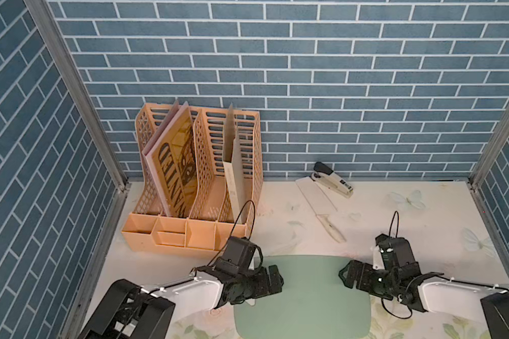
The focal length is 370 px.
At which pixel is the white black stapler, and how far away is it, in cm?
(321, 174), 121.1 cm
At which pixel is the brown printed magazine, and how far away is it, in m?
(170, 155), 0.953 m
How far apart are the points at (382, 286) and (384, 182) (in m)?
0.535
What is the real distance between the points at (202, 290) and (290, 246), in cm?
47.6
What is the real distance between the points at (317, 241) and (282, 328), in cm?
28.3
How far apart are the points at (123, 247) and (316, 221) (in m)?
0.565
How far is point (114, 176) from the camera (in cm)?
122.8
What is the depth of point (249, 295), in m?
0.845
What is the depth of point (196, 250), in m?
1.019
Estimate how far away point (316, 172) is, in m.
1.225
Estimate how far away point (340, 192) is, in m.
1.196
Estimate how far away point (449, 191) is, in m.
1.227
